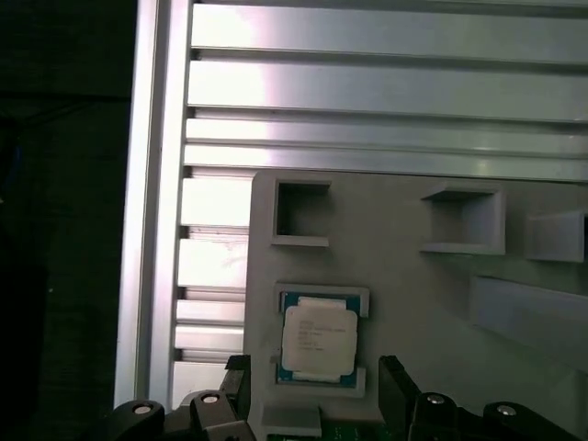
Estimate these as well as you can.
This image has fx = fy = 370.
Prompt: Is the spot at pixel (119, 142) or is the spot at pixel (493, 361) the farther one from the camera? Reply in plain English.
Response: The spot at pixel (119, 142) is more distant.

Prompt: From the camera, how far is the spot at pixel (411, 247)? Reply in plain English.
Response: I'd estimate 23.1cm.

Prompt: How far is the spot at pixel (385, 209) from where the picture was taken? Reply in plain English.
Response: Estimated at 23.2cm.

